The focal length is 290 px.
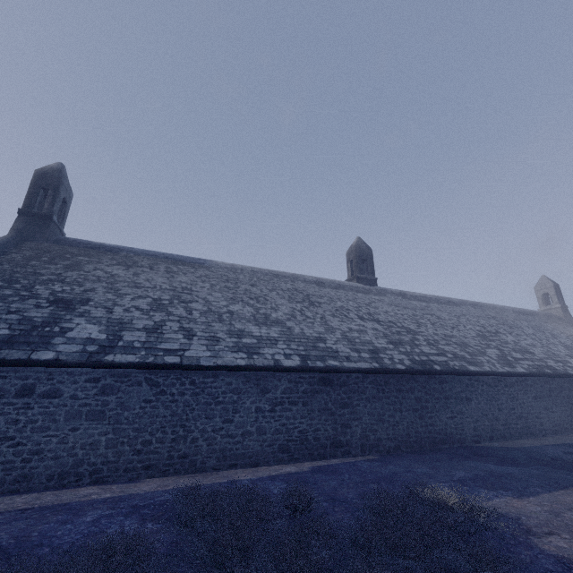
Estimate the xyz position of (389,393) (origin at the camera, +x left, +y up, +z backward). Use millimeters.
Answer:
(-3951, -4087, -10945)

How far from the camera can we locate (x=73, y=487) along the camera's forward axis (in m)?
6.74

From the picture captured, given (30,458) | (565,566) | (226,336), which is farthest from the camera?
(226,336)

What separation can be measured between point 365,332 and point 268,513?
31.8 ft

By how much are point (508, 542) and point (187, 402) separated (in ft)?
24.2

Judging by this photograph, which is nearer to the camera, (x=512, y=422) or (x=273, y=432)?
(x=273, y=432)

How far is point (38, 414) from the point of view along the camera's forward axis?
694cm

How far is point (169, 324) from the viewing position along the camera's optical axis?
9883 millimetres

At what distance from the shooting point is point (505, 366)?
14.1 metres

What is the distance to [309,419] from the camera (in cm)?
945

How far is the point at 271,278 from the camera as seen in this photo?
16.9 metres

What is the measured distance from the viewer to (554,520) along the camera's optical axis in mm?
5137

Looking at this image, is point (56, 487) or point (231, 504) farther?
point (56, 487)

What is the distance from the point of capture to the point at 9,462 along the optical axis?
6.51 meters

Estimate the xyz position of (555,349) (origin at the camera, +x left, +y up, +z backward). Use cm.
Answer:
(-1740, -408, -1853)

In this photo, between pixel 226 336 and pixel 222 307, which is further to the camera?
pixel 222 307

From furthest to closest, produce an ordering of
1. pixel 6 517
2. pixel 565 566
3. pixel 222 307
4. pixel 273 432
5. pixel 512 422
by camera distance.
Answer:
pixel 512 422 → pixel 222 307 → pixel 273 432 → pixel 6 517 → pixel 565 566

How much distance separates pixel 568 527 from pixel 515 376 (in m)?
11.0

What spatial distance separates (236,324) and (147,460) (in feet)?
16.4

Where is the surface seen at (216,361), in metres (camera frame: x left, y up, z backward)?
(2.16, -2.29, -8.79)

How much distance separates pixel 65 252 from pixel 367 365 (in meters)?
13.6

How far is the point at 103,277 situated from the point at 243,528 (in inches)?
429

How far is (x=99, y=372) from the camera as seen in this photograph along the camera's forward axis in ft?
25.1
